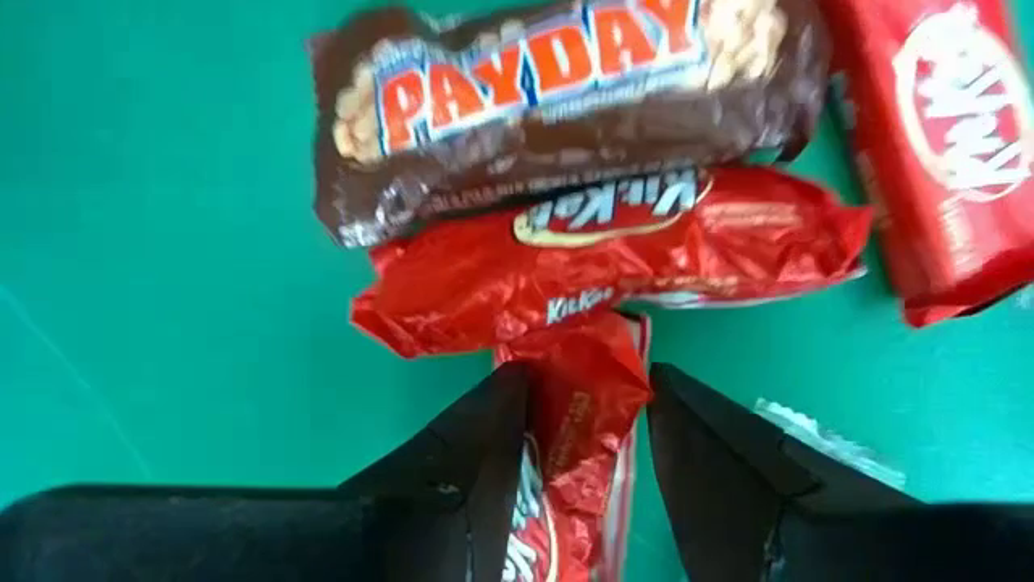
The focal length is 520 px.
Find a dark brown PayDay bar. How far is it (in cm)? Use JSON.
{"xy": [566, 94], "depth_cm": 8.3}
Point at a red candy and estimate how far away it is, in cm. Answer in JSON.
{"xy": [719, 235], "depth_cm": 8.9}
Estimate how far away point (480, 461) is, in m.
0.065
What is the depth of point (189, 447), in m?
0.113
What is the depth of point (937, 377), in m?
0.115
